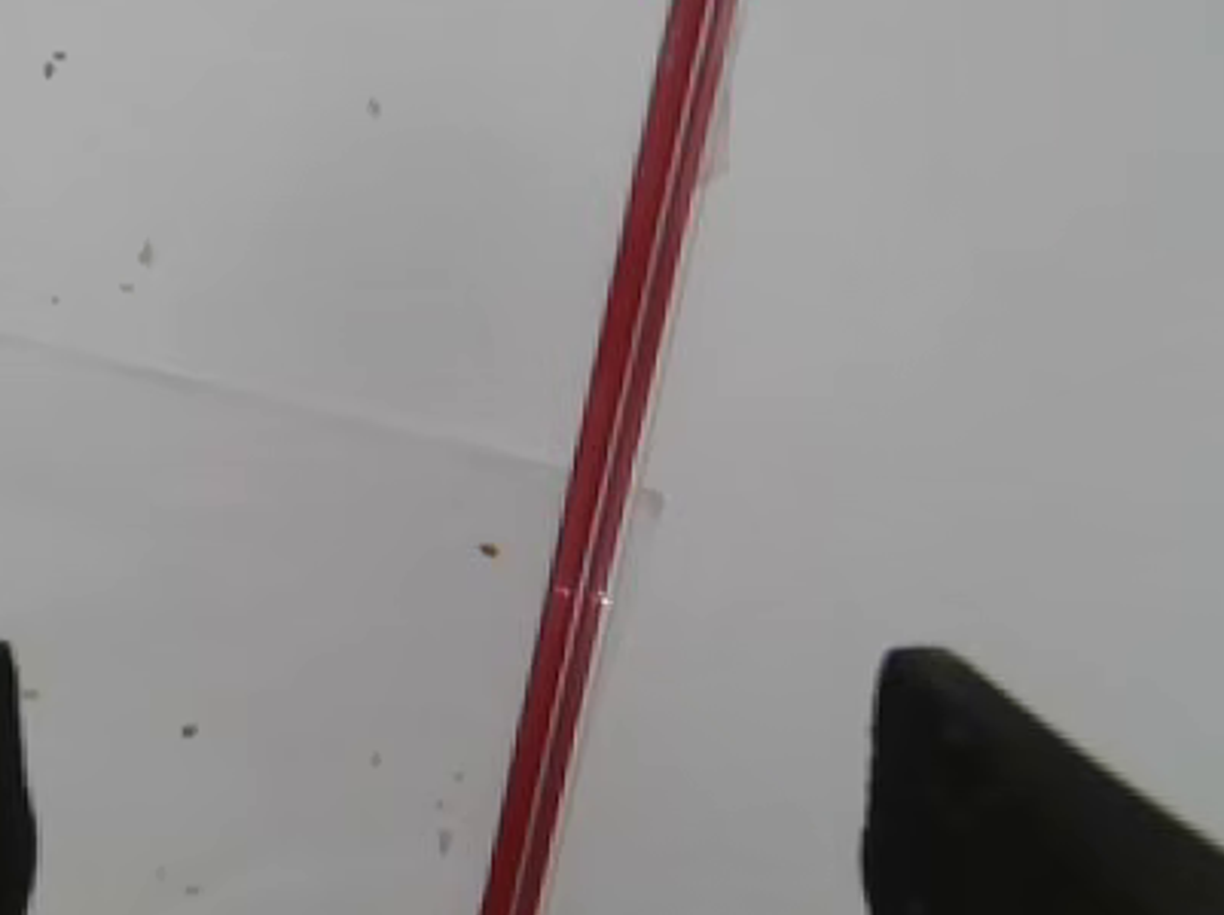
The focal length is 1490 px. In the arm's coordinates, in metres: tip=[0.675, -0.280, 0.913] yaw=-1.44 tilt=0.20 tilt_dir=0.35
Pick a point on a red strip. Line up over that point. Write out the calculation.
Red strip: pixel (682, 105)
Spot straight below the gripper: (479, 392)
Gap right in the image: about 0.034 m
Gap up in the image: about 0.050 m
Image right, in the arm's axes = (cos(yaw), sin(yaw)) = (cos(-1.44), sin(-1.44)) = (0.130, -0.991)
Image up, in the arm's axes = (-sin(yaw), cos(yaw)) = (0.991, 0.130)
Move = gap right * image right + gap up * image up = 0.034 * (0.130, -0.991) + 0.050 * (0.991, 0.130) = (0.054, -0.027) m
Goal = tip + move = (0.675, -0.280) + (0.054, -0.027) = (0.729, -0.307) m
Distance to move = sqrt(0.054^2 + (-0.027)^2) = 0.060 m
Lined up before the move (within 0.02 m)? 0.060 >= 0.02, so no
